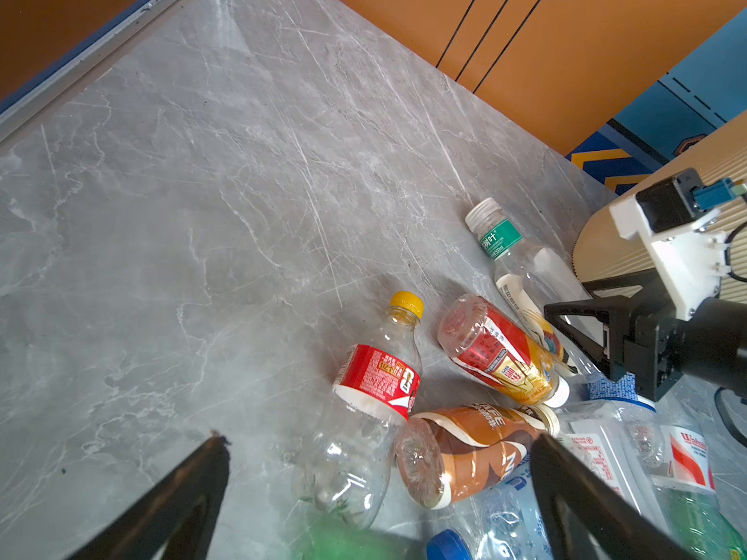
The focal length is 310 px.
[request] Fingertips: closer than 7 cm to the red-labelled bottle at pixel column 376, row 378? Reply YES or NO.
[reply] NO.
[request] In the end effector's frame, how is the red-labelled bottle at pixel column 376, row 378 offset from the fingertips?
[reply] 0.1 cm to the left, 7.1 cm down, 10.4 cm forward.
